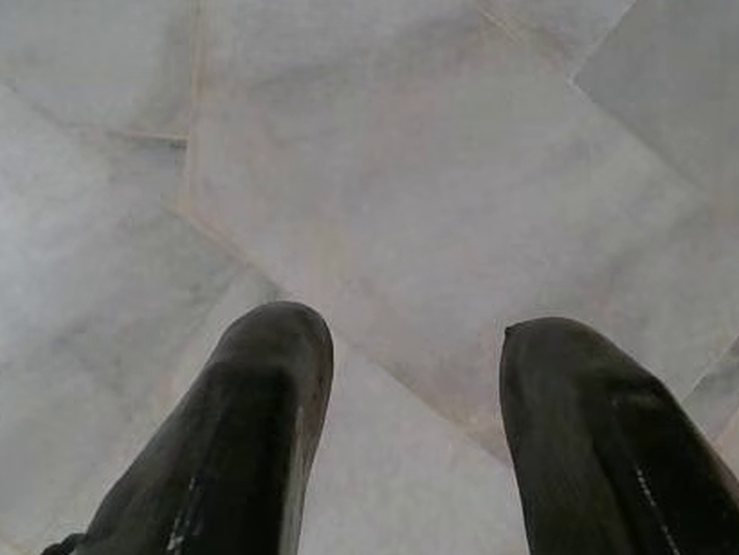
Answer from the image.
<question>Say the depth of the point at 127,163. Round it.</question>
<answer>approx. 26 in</answer>
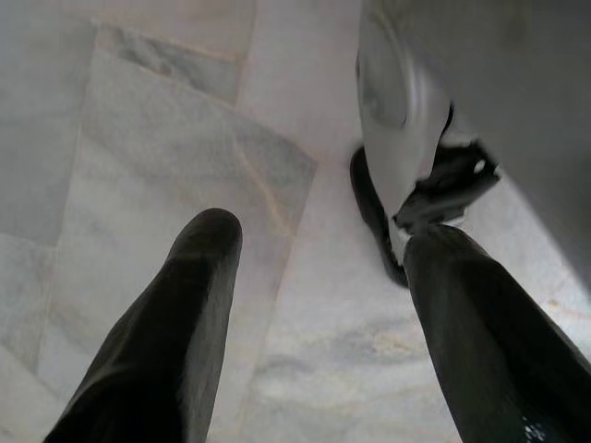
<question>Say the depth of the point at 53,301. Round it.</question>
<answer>approx. 23 in</answer>
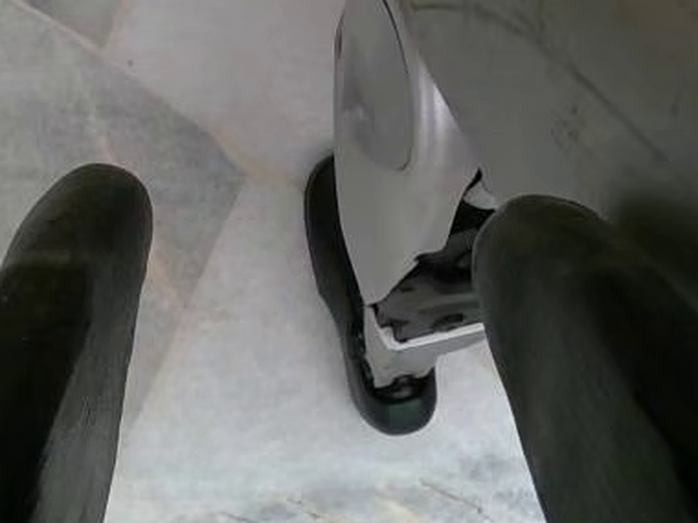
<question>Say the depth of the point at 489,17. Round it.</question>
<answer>approx. 6 in</answer>
